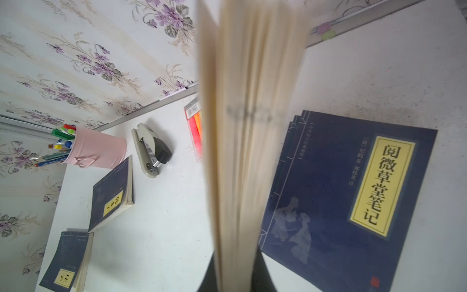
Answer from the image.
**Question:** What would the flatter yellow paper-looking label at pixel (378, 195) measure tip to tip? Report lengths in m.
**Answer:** I make the flatter yellow paper-looking label at pixel (378, 195) about 0.086m.

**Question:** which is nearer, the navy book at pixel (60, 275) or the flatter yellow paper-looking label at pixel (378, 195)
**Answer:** Closer: the flatter yellow paper-looking label

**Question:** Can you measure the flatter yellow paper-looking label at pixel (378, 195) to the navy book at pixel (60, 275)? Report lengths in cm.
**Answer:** approx 75.7cm

